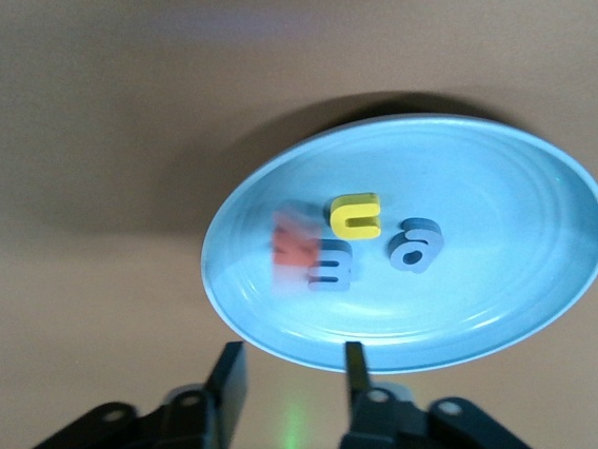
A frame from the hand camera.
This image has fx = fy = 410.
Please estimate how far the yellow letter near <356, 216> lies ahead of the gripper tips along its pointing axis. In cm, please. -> About 3.3 cm, forward only.
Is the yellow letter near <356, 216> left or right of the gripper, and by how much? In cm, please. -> 2.7 cm right, roughly.
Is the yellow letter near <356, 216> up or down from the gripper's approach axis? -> Shift up.
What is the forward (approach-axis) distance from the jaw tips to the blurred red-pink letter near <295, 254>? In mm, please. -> Something like 45 mm.
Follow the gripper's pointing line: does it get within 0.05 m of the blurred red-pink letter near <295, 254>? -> Yep
